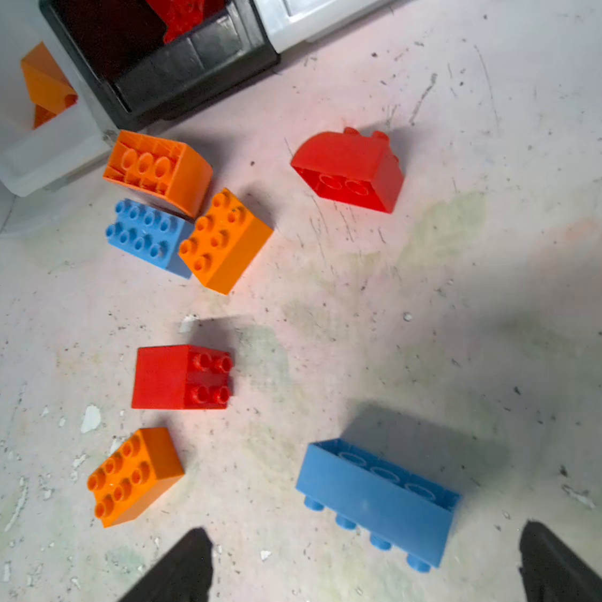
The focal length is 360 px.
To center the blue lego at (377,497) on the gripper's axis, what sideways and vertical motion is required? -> You'd move 8 mm to the right and 28 mm down.
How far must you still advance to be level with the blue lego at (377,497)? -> I'd say 36 mm.
